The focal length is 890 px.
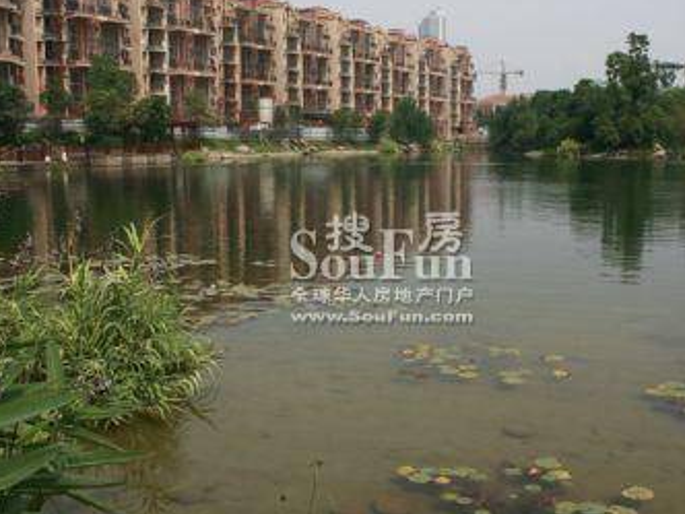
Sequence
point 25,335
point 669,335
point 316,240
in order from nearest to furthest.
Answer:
point 25,335 < point 669,335 < point 316,240

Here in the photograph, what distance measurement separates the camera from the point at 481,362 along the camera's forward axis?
27.4 ft

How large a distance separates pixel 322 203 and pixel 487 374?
20068 millimetres

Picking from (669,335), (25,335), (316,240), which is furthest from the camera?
(316,240)

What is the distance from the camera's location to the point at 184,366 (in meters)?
7.57

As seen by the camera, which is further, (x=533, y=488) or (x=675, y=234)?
(x=675, y=234)

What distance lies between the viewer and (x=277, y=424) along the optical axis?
670cm

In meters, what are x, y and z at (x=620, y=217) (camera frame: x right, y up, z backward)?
(7.17, 1.01, -22.74)

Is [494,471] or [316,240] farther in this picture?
[316,240]

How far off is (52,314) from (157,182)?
3069cm

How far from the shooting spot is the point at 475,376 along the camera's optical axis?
784 cm

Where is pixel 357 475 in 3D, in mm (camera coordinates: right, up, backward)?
(100, -1399, -5679)

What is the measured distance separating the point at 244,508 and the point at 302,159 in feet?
225

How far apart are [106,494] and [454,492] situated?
216 centimetres

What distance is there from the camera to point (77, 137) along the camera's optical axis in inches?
2287

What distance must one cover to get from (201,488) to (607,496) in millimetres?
2501

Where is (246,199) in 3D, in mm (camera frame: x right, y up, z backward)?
(-3046, 1836, -28595)

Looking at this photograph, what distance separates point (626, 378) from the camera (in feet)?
25.5

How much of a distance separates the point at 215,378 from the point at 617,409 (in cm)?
340

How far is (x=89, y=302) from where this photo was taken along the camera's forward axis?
7245 millimetres

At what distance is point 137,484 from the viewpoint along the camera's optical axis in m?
5.66

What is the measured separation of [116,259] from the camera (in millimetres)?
7754

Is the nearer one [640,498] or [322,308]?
[640,498]
